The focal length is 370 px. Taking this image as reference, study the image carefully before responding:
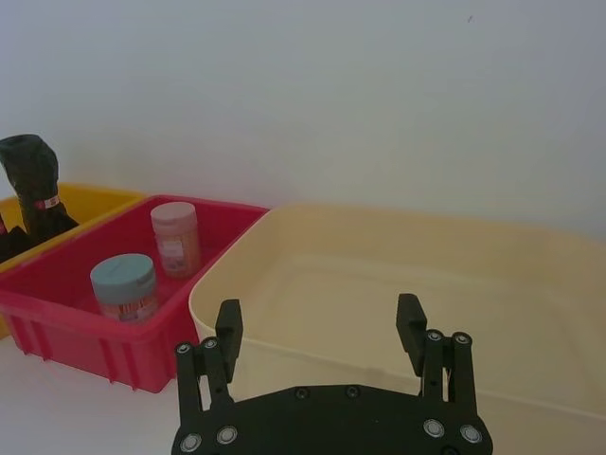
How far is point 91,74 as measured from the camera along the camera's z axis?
0.479 metres

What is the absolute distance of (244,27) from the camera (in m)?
0.403

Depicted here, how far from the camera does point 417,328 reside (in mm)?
156

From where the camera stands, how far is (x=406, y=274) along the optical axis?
45.0 cm

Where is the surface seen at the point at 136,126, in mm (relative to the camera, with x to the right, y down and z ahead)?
(-225, -135, 495)

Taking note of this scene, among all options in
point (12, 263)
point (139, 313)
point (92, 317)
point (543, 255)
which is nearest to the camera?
point (92, 317)

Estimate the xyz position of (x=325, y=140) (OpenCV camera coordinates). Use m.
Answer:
(0.024, -0.101, 0.434)

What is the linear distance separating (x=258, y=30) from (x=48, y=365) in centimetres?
38.6

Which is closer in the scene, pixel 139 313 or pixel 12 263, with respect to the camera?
pixel 139 313

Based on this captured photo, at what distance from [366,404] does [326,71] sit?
1.192 ft

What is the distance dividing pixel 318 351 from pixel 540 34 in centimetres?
35.3

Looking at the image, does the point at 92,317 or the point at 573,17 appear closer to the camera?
the point at 92,317

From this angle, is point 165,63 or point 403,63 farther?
point 165,63

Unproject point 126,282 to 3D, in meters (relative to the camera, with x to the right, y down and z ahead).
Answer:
(-0.143, 0.044, 0.298)

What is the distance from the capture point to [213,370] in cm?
13.8

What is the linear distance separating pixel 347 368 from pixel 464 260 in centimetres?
28.5

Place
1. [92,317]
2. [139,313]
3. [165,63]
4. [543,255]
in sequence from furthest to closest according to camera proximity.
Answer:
[165,63] > [543,255] > [139,313] > [92,317]

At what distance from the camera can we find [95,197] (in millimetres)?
531

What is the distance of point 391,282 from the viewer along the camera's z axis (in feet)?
1.453

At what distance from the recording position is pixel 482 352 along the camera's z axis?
1.124 ft

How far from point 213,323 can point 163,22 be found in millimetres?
348

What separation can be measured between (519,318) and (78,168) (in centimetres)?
61.2

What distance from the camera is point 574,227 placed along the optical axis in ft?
1.326
